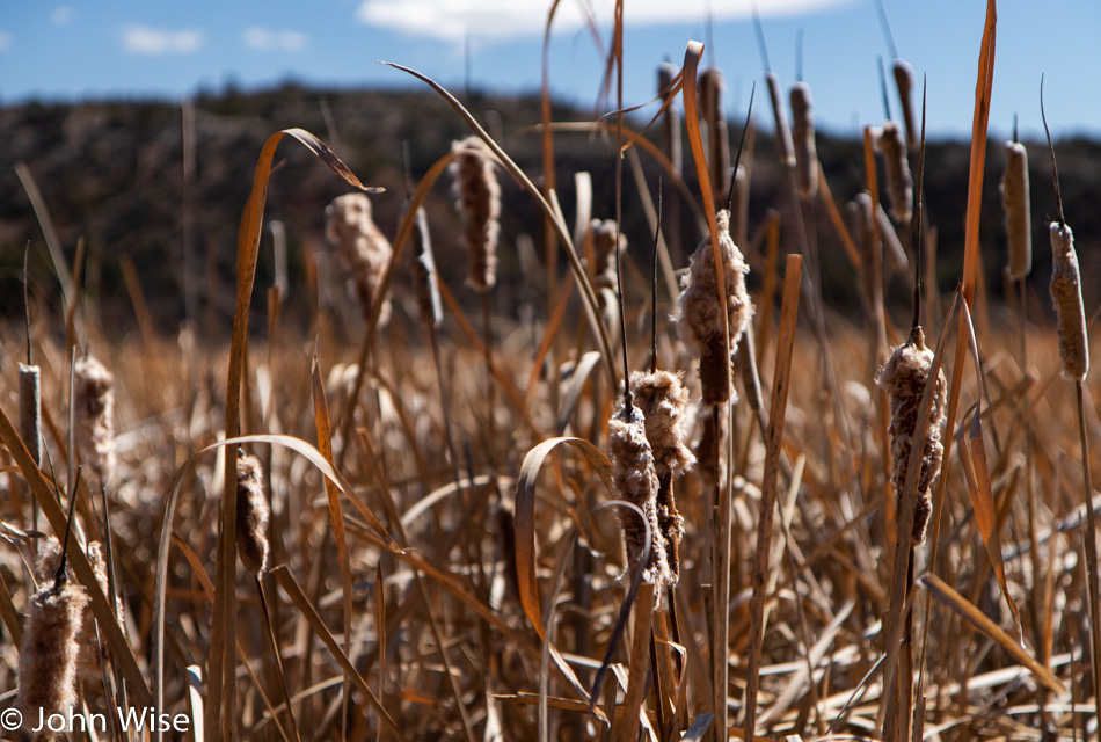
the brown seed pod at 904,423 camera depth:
0.70 m
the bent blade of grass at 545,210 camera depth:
0.76 m
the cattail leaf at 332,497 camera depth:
0.76 m
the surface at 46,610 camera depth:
0.67 m
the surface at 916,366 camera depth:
0.68 m
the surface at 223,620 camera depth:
0.72 m
